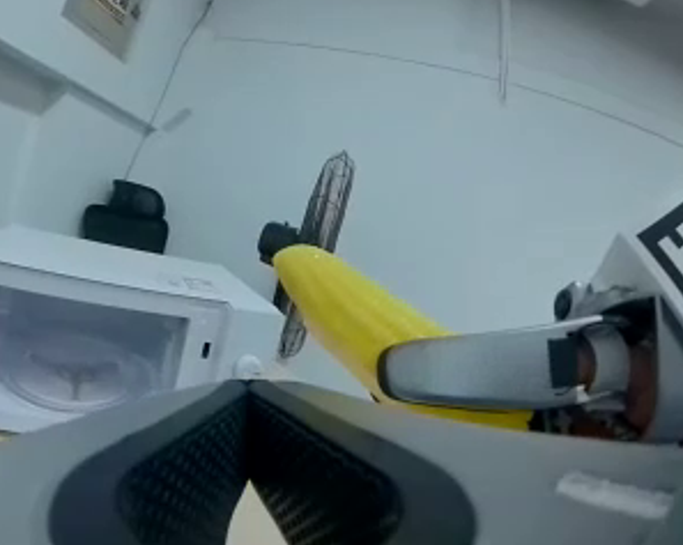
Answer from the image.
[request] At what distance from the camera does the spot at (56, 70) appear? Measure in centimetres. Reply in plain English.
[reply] The camera sees the spot at (56, 70) at a depth of 81 cm.
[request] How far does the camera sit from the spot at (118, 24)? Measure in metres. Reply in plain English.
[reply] The camera sees the spot at (118, 24) at a depth of 1.05 m.
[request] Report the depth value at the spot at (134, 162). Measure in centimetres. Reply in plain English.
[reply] The spot at (134, 162) lies at roughly 155 cm from the camera.
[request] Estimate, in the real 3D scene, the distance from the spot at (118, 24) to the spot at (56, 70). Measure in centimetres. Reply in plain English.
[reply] distance from the spot at (118, 24) to the spot at (56, 70) is roughly 44 cm
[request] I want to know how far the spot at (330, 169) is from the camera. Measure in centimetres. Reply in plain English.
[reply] In this image, the depth of the spot at (330, 169) is roughly 117 cm.
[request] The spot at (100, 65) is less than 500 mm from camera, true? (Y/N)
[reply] N
